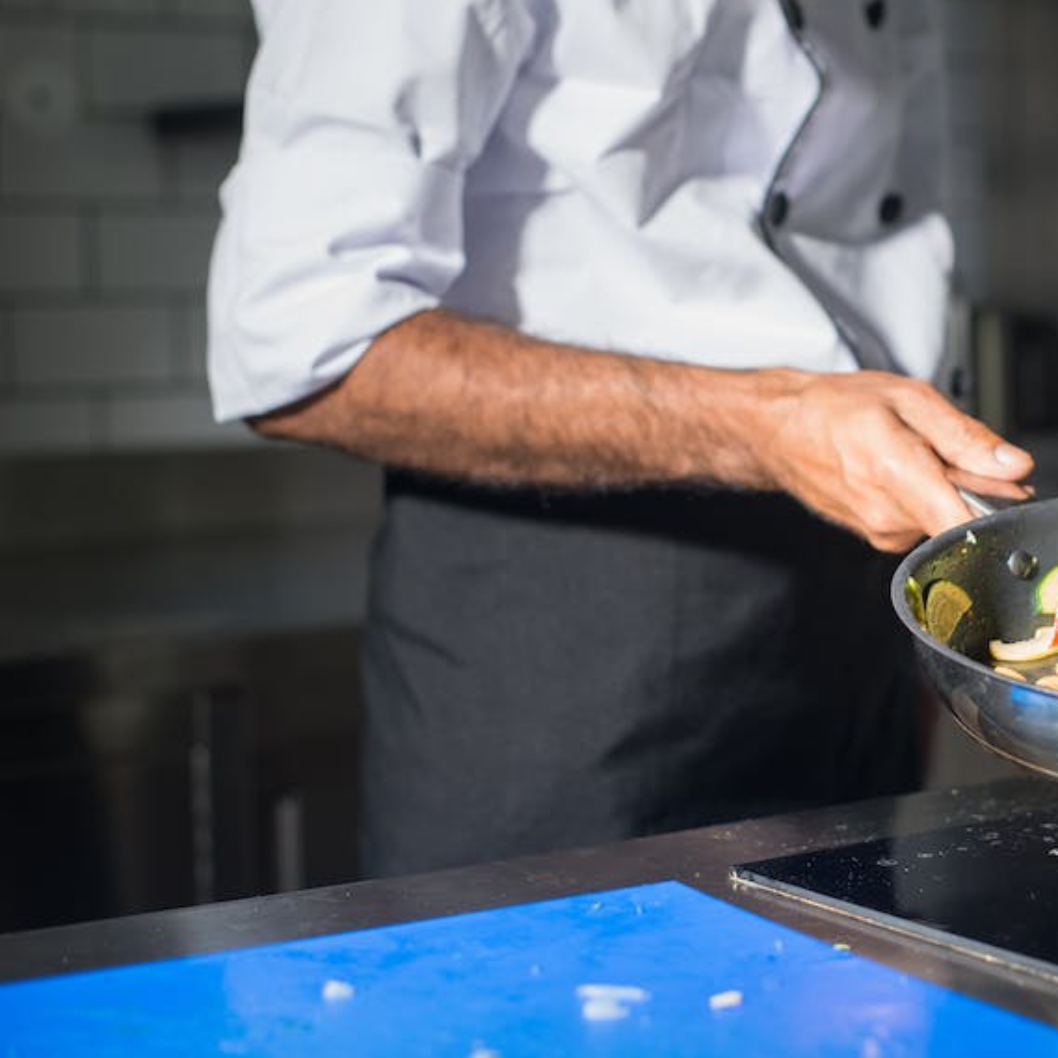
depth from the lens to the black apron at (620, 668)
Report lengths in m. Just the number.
1.828
